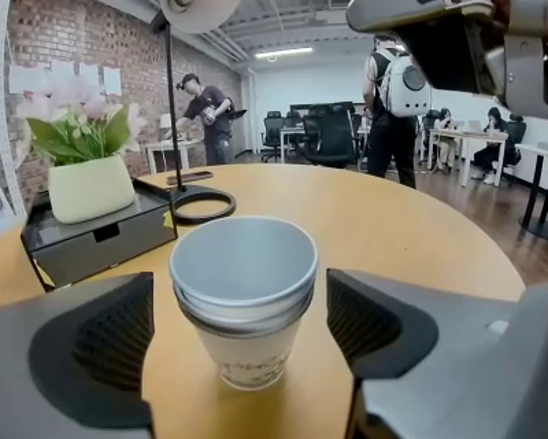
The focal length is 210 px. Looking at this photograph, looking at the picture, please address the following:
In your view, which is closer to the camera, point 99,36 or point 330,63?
point 99,36

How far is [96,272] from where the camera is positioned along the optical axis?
209 millimetres

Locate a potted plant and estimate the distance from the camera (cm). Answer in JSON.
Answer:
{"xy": [85, 166], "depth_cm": 18.9}

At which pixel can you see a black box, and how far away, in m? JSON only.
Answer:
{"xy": [99, 240], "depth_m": 0.204}

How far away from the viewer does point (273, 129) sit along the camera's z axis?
4452 millimetres

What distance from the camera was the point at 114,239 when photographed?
0.218 metres

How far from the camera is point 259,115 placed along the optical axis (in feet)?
16.277

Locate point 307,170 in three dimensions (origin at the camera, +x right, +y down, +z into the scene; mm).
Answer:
(118, -164, 701)

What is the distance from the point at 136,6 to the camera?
4.031ft

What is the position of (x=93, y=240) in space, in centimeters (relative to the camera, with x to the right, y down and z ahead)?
(-21.1, 3.6, 19.6)

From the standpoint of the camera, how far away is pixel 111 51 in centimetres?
121.1

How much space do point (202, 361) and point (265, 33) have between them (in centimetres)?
445.5

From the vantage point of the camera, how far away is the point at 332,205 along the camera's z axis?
431mm

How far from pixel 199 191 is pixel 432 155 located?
15.008ft

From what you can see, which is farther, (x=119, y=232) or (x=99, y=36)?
(x=99, y=36)

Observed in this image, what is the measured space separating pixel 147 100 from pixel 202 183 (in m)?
2.209

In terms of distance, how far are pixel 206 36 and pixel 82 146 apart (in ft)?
12.570

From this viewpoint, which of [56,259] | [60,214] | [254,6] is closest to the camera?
[56,259]

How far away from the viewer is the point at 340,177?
61.4cm
